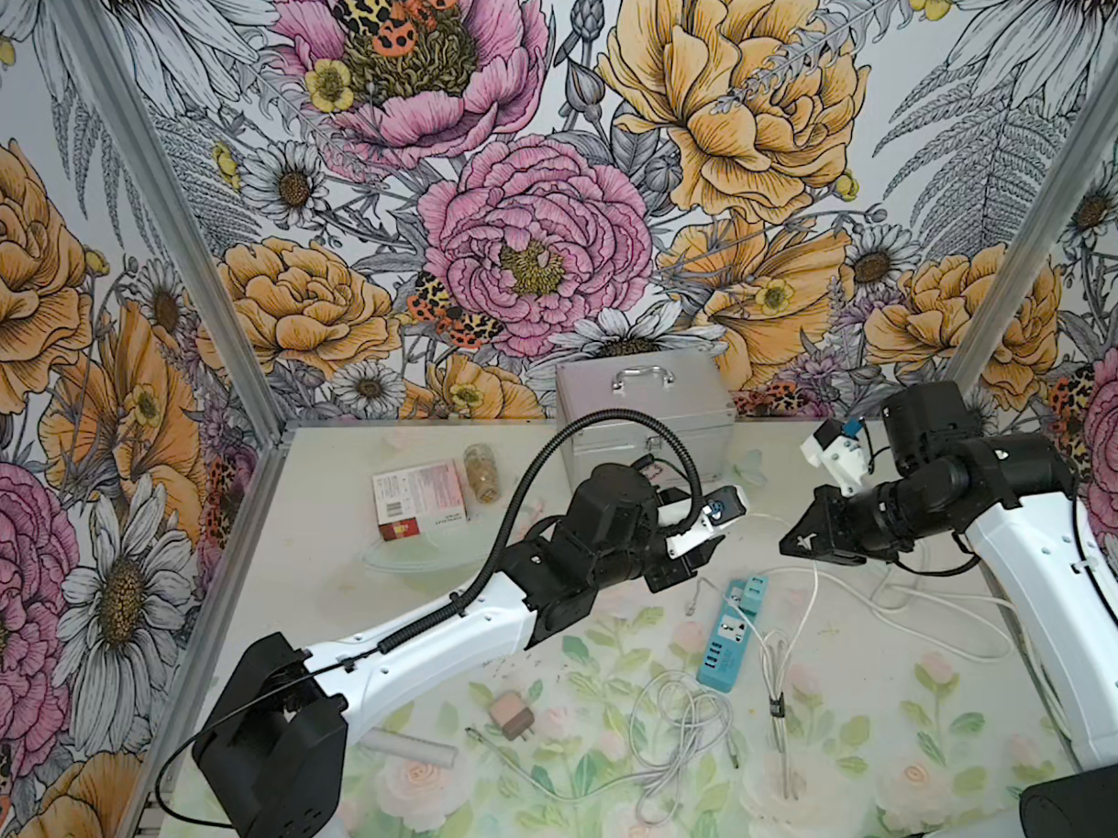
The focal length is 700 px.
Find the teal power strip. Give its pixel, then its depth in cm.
(721, 668), 91.8 cm
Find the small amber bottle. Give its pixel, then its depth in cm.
(484, 474), 113.4 cm
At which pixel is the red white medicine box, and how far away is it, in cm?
(404, 498), 108.1 cm
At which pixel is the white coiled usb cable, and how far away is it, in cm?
(671, 722), 89.4 cm
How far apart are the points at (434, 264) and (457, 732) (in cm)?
66.2
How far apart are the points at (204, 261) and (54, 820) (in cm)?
73.3
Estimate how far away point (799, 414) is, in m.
1.283
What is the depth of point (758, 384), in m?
1.219
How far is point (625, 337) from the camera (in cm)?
113.4
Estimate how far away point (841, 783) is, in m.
0.848
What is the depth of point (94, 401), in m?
0.816
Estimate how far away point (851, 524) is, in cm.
65.6
